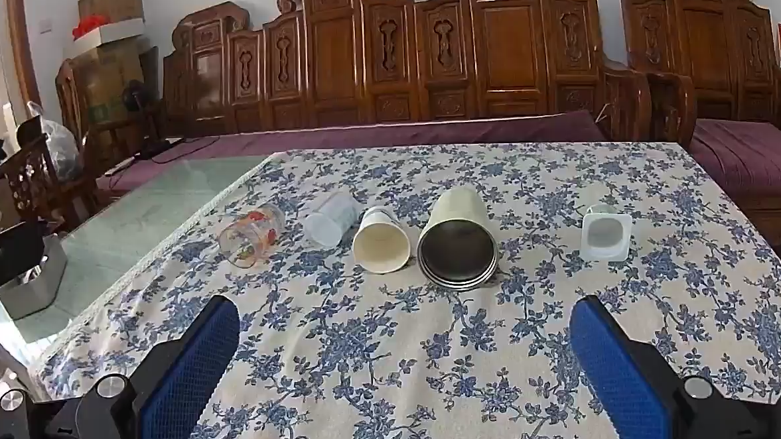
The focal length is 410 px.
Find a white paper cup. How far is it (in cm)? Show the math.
Pixel: (382, 244)
Edges: (354, 253), (404, 228)
Size in pixels = √((404 - 354)² + (253 - 228)²) = 56 px
Actual size ≈ 7.0 cm
Distance = focal length × actual size / size in pixels = 410 × 7.0 / 56 = 51.2 cm
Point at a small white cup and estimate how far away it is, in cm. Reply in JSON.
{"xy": [334, 211], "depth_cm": 60.0}
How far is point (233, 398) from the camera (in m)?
0.34
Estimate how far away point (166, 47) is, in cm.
191.2
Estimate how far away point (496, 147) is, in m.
0.87
